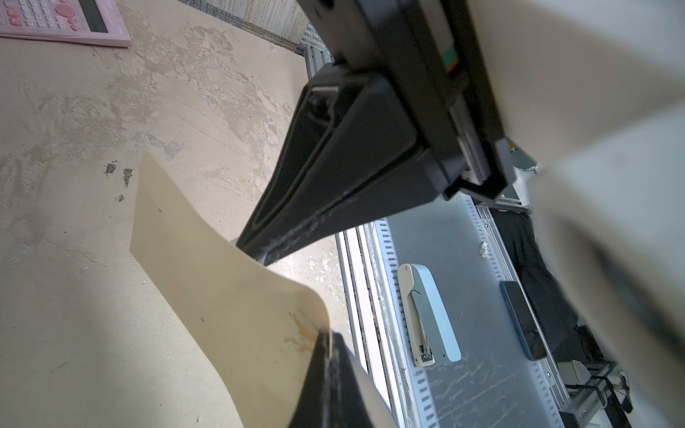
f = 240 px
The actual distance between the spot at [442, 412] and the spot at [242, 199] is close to 43.7 centimetres.
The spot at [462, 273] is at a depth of 52.4 centimetres.
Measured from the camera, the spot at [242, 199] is 34.7 centimetres away.
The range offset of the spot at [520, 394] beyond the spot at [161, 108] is 13.4 centimetres.
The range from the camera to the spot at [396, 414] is 34.1 centimetres.
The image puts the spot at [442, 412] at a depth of 37.6 centimetres.
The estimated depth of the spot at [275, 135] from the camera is 42.1 centimetres.
